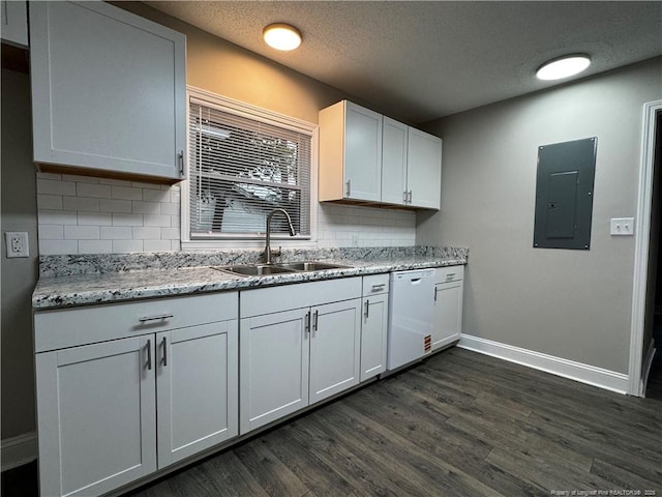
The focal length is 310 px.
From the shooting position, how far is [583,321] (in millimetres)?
2551

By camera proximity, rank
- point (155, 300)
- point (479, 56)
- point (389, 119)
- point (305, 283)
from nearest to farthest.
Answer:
point (155, 300) → point (305, 283) → point (479, 56) → point (389, 119)

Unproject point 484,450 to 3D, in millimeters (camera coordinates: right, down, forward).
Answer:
(841, 1107, 1694)

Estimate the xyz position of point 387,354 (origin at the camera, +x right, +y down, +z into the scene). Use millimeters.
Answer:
(442, 831, 2424)

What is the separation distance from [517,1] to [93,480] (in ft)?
10.1

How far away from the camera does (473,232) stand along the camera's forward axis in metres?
3.22

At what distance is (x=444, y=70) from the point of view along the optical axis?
97.5 inches

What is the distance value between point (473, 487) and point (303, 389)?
975 mm

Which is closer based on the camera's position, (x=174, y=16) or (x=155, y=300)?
(x=155, y=300)

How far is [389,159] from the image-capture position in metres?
2.89

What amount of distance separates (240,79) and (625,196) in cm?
299

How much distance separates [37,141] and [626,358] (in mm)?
3843

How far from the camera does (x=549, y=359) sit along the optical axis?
271 centimetres

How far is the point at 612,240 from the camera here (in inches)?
94.3

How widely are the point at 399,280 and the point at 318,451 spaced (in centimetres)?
129

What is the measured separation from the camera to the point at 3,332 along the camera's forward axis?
151cm

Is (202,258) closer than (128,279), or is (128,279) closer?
(128,279)

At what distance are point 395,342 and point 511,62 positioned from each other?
2.30 m

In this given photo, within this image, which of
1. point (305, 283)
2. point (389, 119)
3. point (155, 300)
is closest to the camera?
point (155, 300)

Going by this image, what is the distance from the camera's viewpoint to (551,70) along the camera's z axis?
7.72 ft

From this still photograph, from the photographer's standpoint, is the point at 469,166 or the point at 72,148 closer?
the point at 72,148

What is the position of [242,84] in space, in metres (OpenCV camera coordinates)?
(-0.64, -1.18, 2.23)

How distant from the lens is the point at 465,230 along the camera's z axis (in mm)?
3279
